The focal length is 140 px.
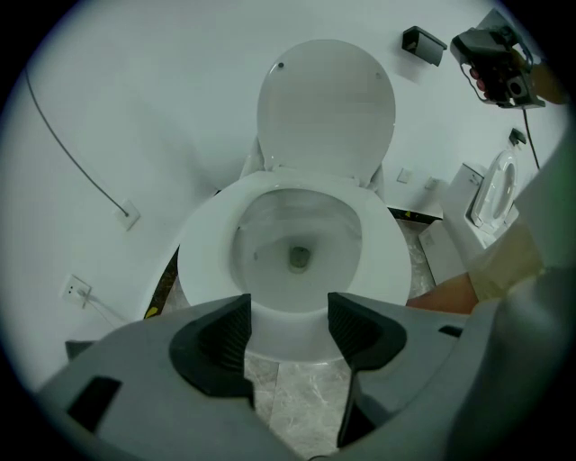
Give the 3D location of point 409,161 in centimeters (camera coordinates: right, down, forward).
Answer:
(69.5, -38.9, 58.5)

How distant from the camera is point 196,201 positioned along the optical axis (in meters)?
0.738

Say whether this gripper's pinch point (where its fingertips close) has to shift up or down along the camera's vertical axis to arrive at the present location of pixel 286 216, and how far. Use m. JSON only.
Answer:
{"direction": "up", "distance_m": 0.092}

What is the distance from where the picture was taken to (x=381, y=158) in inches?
11.99

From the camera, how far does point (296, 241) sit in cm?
49.1

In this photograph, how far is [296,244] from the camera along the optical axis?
50.2cm

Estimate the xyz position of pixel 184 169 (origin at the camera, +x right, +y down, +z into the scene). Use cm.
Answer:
(-56.4, -32.1, 59.7)

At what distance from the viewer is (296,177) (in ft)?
1.216

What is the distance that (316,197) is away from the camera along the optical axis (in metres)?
0.379

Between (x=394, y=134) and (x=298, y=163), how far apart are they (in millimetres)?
601

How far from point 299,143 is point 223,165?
0.623 meters

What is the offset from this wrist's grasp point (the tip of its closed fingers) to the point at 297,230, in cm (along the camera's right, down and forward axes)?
(2.1, -4.6, 34.8)

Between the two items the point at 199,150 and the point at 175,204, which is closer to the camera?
the point at 175,204

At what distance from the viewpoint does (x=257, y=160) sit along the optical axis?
0.388 m

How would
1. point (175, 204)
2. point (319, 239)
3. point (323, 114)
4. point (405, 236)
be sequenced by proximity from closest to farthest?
point (323, 114) < point (319, 239) < point (175, 204) < point (405, 236)

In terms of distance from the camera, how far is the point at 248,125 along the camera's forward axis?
1.909 feet

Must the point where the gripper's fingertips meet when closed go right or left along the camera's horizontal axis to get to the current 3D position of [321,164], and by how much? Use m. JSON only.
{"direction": "right", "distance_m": 0.087}

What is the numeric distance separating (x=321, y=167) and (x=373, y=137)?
0.543 ft

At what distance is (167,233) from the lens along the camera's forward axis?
0.541 meters

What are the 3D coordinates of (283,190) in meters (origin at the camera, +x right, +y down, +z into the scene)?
(-0.016, -0.106, 0.367)

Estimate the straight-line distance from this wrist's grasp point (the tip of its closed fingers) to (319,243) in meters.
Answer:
0.355

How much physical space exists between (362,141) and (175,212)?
2.760 ft

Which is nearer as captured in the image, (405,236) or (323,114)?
(323,114)

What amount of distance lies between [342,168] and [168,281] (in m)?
0.885

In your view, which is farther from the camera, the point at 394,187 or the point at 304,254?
the point at 394,187

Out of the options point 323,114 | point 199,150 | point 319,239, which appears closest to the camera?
point 323,114

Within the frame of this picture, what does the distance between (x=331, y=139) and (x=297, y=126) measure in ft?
0.328
